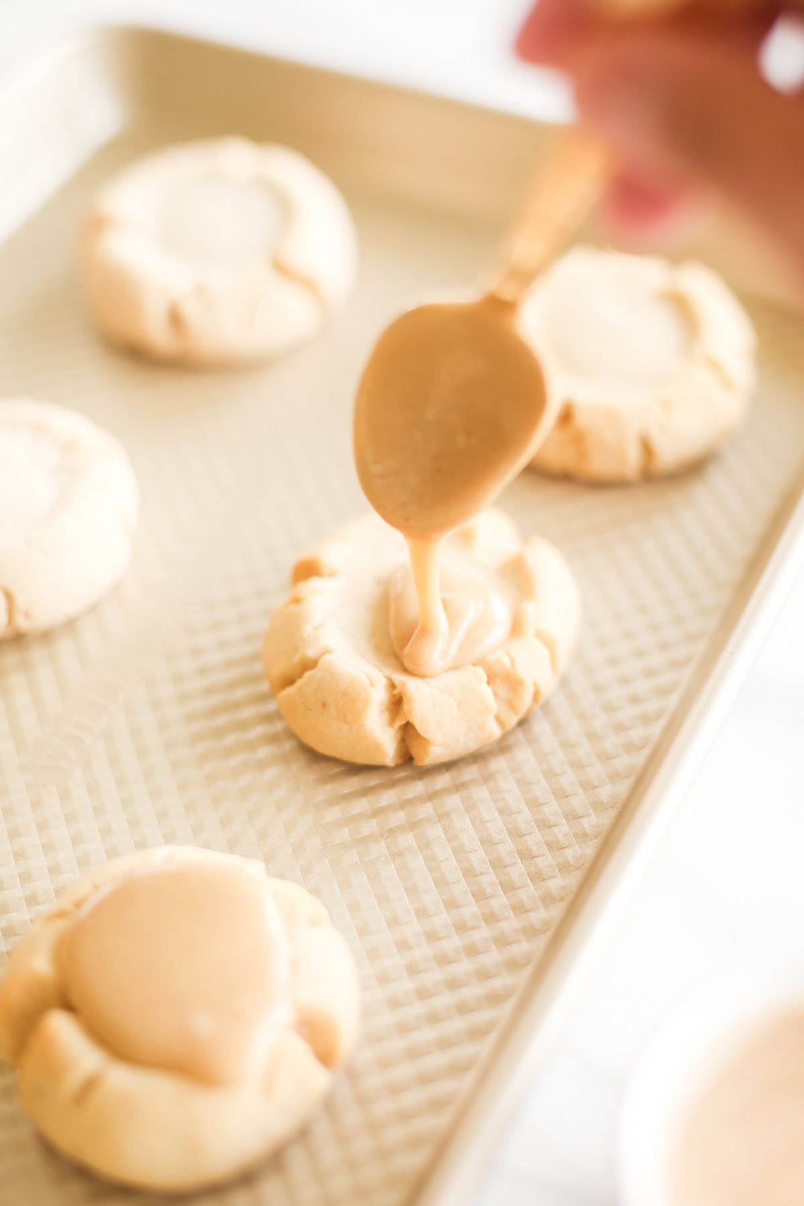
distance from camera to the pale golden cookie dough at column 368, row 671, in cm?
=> It's 34.2 cm away.
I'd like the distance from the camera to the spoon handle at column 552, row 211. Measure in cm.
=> 27.6 cm from the camera.
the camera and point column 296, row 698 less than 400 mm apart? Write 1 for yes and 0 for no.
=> 1
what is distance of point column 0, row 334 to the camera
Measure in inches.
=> It's roughly 17.0 in from the lens.
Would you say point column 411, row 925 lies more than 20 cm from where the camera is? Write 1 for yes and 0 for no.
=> 1
